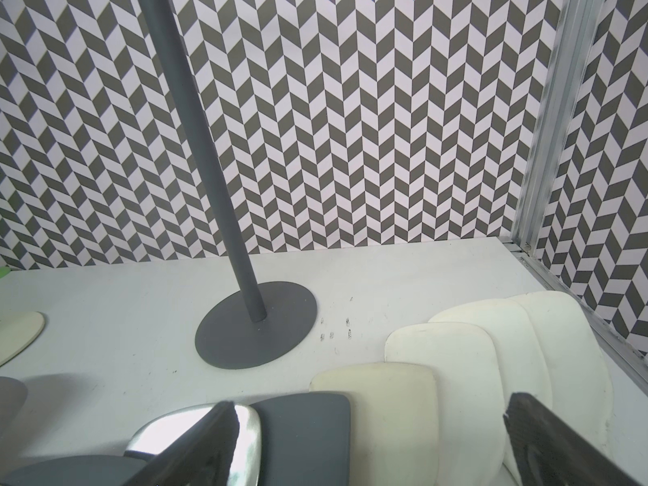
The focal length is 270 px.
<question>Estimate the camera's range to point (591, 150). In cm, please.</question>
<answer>39.6 cm</answer>
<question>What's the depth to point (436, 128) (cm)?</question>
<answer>48.6 cm</answer>
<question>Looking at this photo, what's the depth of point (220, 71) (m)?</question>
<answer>0.453 m</answer>
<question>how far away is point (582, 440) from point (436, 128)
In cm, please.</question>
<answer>50.7 cm</answer>
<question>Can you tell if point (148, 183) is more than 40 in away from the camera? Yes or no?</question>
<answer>no</answer>
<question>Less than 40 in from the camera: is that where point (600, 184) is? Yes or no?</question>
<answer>yes</answer>
